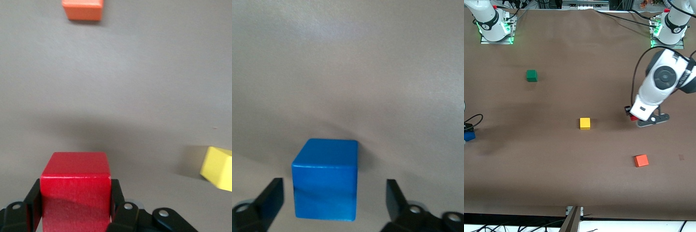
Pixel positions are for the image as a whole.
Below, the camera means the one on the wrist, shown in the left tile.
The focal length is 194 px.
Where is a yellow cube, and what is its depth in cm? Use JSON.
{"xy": [225, 170], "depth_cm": 26.4}
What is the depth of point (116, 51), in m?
0.29
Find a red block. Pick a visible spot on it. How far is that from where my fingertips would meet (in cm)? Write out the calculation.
Where the fingertips would meet: at (77, 189), depth ≈ 16.4 cm
Red block: at (75, 189), depth ≈ 13.5 cm
Forward = object depth − fingertip depth = 13.5 − 16.4 = -2.9 cm
Right of the fingertips ≈ 0.1 cm
Down from the fingertips ≈ -1.1 cm
Distance = √(forward² + right² + down²) = √((-2.9)² + 0.1² + (-1.1)²) = 3.1 cm
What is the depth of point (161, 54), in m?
0.29
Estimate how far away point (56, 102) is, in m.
0.30
